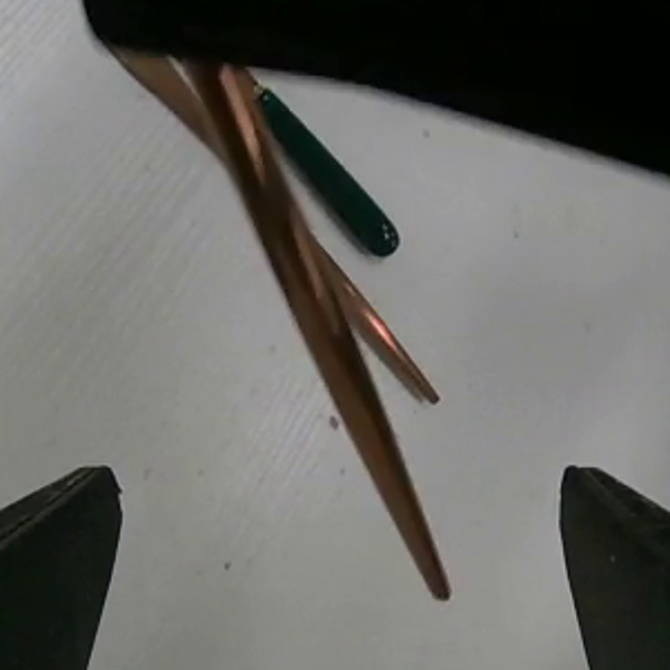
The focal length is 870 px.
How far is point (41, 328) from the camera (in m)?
0.296
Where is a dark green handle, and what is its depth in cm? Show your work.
Pixel: (339, 190)
Edge pixels: (258, 100), (393, 251)
Size in the image = √((393 - 258)² + (251 - 100)²) = 203 px
Physical size ≈ 7.8 cm
Depth = focal length · physical size / size in the image = 870 · 7.8 / 203 = 33.4 cm
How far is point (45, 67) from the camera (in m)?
0.292
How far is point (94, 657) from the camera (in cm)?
31.2
